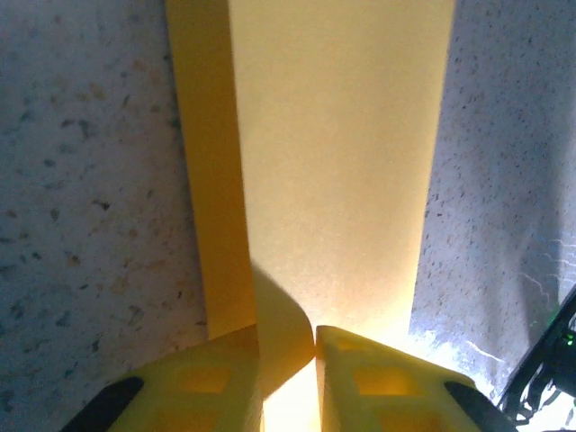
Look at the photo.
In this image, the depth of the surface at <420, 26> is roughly 4.6 in.
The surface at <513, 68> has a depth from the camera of 6.8 in.
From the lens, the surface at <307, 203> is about 3.9 in away.
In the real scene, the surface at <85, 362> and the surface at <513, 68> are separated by 8.4 in, point to point.
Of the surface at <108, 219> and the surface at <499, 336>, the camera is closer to the surface at <108, 219>.
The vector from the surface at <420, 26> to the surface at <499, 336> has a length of 9.8 in.
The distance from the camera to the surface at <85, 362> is 3.0 in.
